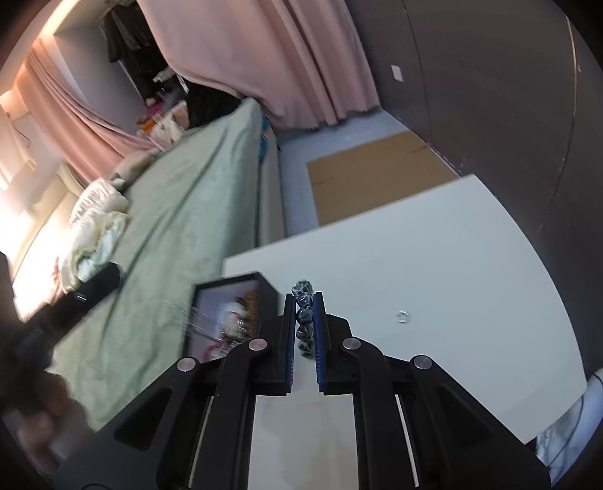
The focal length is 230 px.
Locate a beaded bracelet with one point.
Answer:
(303,309)

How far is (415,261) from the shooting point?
0.260 m

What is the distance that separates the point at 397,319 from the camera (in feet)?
0.746

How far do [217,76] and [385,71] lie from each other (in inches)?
40.62

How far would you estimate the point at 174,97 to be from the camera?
168.5 cm

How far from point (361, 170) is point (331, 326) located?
114.3cm

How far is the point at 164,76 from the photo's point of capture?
1.173m

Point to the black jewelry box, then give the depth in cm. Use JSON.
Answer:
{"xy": [270, 288], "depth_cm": 27.6}

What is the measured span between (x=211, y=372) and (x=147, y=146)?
198.6 centimetres

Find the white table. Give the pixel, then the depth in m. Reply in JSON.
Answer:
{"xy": [433, 245], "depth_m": 0.261}

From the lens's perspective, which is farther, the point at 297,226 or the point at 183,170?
the point at 297,226

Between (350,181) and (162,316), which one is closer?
(162,316)

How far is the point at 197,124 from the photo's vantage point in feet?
4.077

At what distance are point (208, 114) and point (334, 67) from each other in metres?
0.861

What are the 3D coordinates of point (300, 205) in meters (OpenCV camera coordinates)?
(-0.009, -0.177, 1.134)

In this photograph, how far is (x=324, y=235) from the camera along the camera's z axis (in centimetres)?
34.3

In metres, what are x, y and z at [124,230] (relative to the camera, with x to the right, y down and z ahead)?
(-0.761, -0.049, 0.781)

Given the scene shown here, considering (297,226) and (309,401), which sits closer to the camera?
(309,401)

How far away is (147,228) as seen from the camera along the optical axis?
0.654 meters

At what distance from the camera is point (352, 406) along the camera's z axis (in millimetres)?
186
